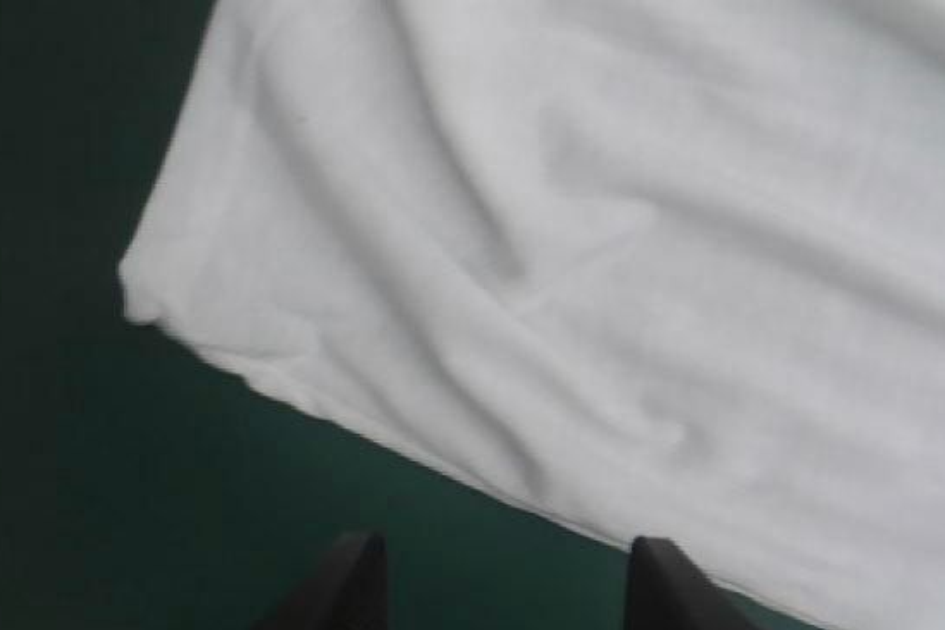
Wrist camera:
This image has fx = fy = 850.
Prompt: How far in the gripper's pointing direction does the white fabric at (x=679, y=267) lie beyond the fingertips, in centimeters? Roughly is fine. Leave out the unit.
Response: 14

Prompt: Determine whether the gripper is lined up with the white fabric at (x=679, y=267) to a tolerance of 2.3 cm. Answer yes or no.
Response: no

